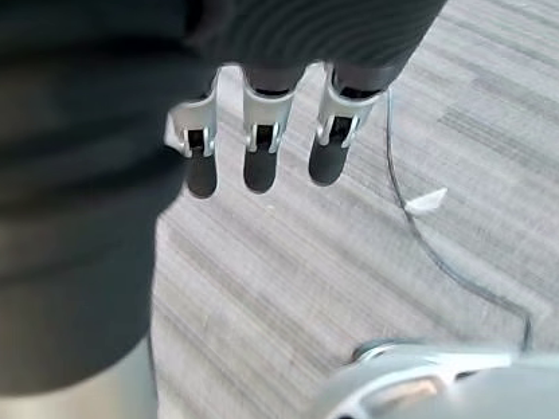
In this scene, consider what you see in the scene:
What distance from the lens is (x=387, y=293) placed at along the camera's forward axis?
1.922 ft

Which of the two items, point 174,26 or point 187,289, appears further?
point 187,289

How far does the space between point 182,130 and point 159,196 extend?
81mm

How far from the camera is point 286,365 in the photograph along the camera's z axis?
22.83 inches

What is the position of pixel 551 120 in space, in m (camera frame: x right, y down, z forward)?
(0.379, -0.125, 0.621)

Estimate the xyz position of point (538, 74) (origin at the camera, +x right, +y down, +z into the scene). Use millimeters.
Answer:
(374, -196, 646)

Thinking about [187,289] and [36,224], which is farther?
[187,289]

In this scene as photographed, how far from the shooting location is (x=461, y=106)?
655 mm

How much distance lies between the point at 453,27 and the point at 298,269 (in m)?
0.46

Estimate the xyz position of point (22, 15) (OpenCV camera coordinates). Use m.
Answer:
(-0.027, -0.020, 0.040)

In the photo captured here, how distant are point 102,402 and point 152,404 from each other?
0.050 ft

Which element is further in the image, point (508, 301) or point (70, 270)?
point (508, 301)

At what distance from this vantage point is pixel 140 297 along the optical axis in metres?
0.07

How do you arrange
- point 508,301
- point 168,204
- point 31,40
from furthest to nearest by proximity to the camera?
1. point 508,301
2. point 168,204
3. point 31,40

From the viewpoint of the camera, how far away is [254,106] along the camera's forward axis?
0.15 metres

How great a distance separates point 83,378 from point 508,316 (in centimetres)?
60.3

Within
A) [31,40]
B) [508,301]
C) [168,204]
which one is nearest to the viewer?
[31,40]

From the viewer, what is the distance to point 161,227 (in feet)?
2.25

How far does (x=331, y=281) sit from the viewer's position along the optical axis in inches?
23.71

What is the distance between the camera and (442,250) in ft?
1.96

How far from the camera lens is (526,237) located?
0.58 m

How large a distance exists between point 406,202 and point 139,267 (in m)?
0.60
